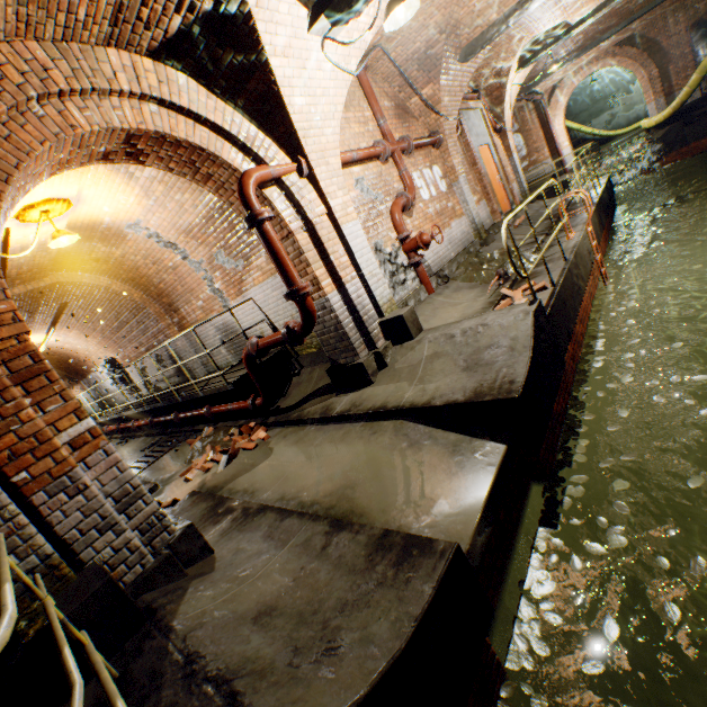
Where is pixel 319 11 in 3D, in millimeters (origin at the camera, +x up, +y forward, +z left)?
(3861, 4056, 388)

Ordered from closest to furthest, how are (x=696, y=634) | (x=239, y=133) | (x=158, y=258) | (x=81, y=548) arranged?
1. (x=81, y=548)
2. (x=239, y=133)
3. (x=696, y=634)
4. (x=158, y=258)

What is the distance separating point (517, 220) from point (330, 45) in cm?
770

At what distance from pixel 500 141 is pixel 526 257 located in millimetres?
7604

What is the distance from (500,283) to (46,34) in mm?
6371

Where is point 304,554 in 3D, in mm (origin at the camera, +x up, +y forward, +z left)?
(-1604, 2881, 391)

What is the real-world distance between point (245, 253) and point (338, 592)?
591 centimetres

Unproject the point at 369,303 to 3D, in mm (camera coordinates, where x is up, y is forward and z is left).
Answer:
(791, 5678, -257)

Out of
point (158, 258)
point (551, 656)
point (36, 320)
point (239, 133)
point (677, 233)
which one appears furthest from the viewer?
point (677, 233)

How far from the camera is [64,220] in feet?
19.8

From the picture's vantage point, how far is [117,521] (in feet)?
9.57

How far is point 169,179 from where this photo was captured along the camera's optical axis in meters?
5.70

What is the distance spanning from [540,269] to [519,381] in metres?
3.84

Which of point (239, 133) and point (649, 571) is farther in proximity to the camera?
point (649, 571)

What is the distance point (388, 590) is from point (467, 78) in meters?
10.5

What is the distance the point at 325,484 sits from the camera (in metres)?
3.95

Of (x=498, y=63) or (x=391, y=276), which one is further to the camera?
(x=498, y=63)

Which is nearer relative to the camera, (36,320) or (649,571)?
(649,571)

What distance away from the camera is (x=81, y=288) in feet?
31.3

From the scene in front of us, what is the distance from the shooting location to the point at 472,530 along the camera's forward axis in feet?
9.43

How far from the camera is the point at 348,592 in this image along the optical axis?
232cm

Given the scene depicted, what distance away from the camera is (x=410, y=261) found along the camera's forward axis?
675 centimetres

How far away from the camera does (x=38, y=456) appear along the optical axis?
2.66m
